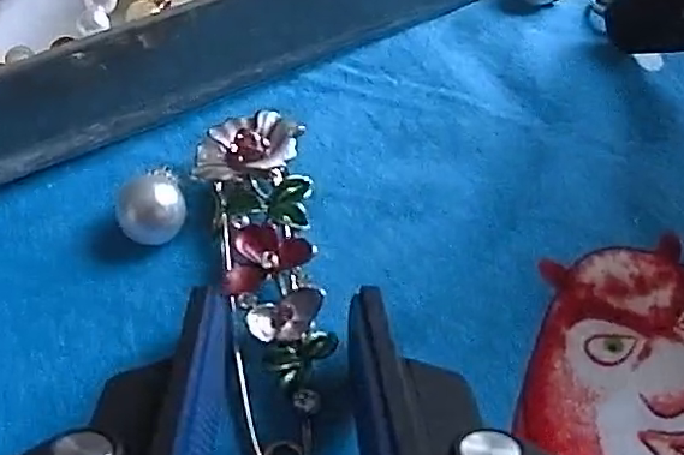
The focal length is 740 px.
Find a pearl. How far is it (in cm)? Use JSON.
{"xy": [153, 205], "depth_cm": 13.9}
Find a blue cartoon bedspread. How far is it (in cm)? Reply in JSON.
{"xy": [660, 271], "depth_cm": 14.5}
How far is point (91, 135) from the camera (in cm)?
15.6
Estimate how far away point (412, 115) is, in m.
0.175
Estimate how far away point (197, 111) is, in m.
0.172
